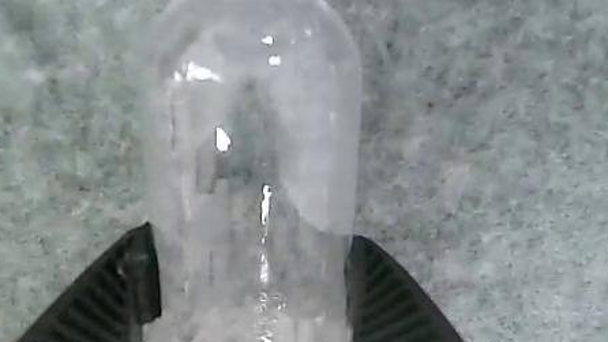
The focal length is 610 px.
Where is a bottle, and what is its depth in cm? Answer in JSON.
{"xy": [254, 70], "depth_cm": 11.7}
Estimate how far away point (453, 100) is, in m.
0.13
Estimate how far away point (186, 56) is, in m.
0.12
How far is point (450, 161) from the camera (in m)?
0.14
